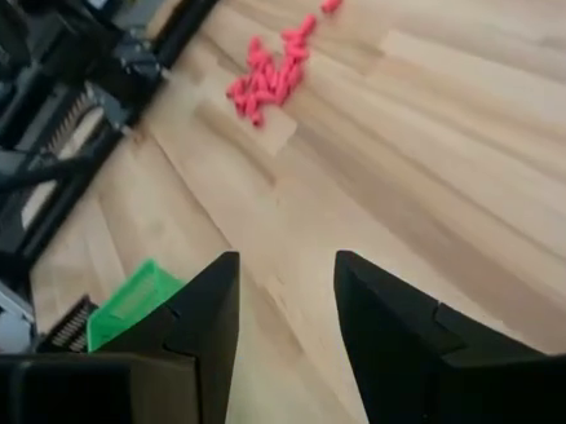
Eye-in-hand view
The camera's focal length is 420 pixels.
Measured from the fingertips in the gripper frame, the green tray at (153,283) lies 10.7 cm to the left, 17.2 cm down and 25.9 cm forward.
